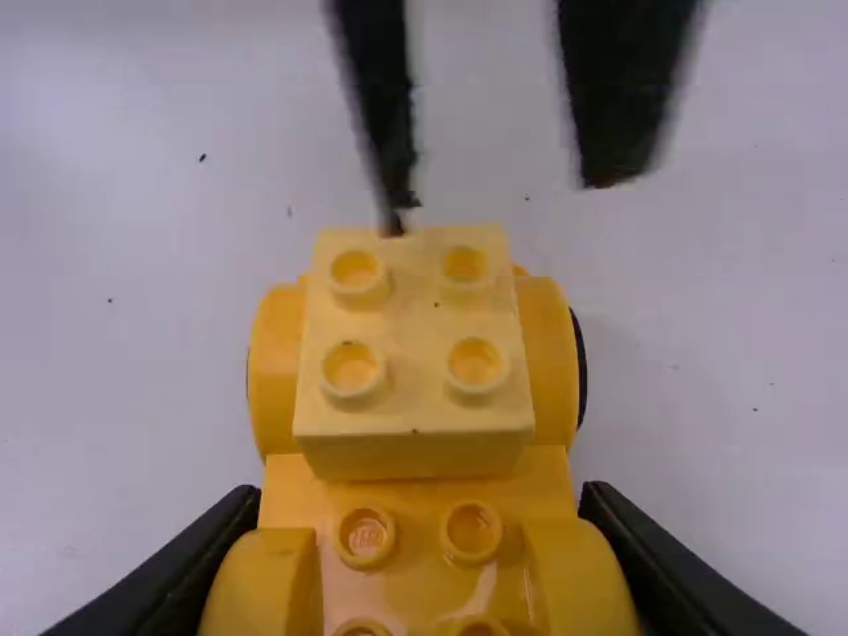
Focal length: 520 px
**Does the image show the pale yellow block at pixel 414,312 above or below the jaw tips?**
Above.

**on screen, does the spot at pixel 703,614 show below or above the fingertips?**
Below.

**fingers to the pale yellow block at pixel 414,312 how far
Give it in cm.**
4.1 centimeters.

